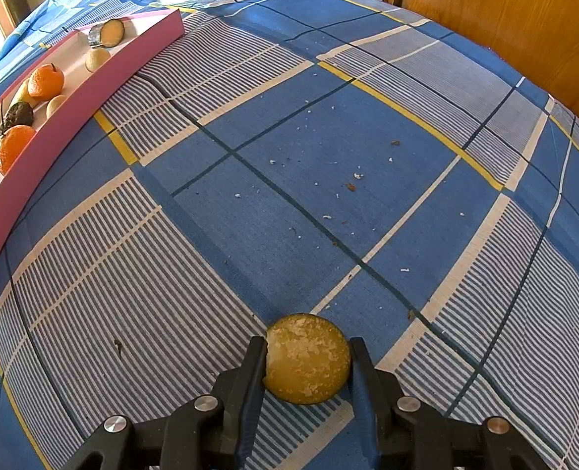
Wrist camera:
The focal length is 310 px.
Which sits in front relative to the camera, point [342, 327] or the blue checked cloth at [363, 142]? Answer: point [342, 327]
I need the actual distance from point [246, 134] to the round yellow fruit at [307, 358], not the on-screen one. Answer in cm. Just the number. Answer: 13.5
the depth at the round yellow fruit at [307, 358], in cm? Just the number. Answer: 9.5
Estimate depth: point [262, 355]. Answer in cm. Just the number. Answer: 9.8
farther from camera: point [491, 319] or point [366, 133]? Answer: point [366, 133]
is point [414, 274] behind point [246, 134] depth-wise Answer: no
